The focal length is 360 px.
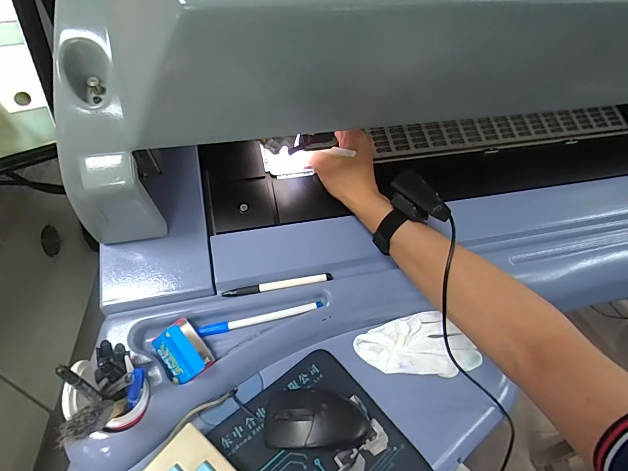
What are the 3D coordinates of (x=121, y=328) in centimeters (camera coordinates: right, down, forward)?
(-21.4, 10.4, 39.8)

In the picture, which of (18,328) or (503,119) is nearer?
(503,119)

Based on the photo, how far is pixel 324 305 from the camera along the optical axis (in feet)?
1.444

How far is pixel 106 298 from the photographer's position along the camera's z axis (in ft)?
1.328

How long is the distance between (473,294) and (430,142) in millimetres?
284

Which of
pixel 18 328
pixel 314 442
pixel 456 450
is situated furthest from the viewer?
pixel 18 328

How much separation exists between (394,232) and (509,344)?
0.155m

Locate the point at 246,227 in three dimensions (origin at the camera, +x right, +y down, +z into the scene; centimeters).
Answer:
(-8.7, -1.0, 46.3)

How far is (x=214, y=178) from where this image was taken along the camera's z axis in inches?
18.83

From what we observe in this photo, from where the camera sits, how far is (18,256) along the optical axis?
90.1cm

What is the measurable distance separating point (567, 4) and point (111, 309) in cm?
72.3

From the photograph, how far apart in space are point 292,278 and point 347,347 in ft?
0.366

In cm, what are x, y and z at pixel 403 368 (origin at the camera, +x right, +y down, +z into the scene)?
(10.8, 16.1, 43.3)

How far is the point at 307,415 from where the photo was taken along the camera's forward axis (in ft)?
1.213

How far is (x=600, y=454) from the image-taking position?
0.754ft

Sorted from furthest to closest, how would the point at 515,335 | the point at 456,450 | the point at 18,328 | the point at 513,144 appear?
1. the point at 18,328
2. the point at 513,144
3. the point at 456,450
4. the point at 515,335

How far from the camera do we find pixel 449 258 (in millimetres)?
353

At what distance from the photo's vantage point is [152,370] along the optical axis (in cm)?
38.3

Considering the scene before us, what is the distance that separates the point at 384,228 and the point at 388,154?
0.524 feet

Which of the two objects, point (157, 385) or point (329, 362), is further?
point (329, 362)

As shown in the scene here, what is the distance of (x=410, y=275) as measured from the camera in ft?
1.301

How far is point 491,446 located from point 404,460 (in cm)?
65.8

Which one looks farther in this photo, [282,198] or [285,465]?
[282,198]
